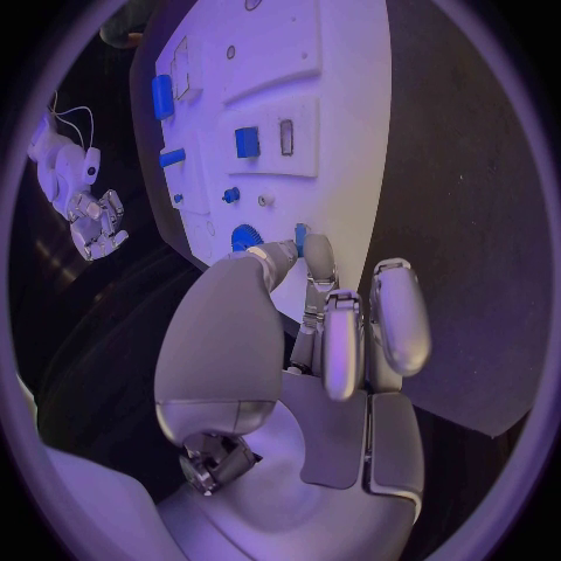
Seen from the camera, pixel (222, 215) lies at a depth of 21 centimeters.
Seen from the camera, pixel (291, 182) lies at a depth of 14 centimeters.
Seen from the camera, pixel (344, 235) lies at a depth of 13 centimeters.
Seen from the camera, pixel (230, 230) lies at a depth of 22 centimeters.
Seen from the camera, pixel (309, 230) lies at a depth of 15 centimeters.
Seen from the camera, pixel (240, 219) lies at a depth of 20 centimeters.
